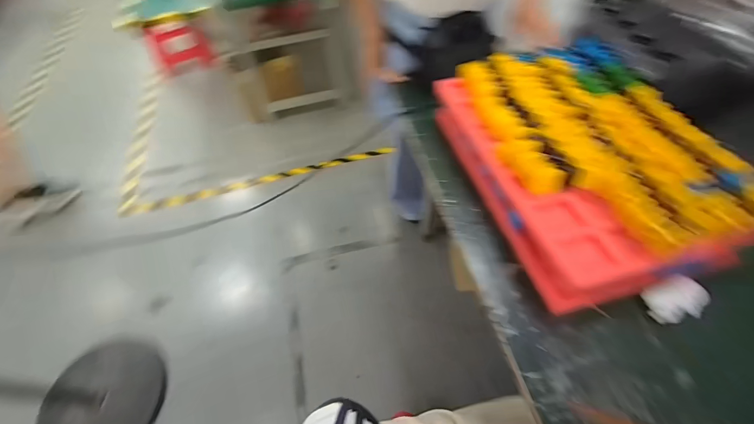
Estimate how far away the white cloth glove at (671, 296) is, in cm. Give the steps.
Opposite edges: (640, 297), (710, 297)
Actual size ≈ 11.0 cm
Size in the image = 710 - 640 = 70 px
Focal length ≈ 330 px
Depth = focal length × actual size / size in the image = 330 × 11.0 / 70 = 51.9 cm
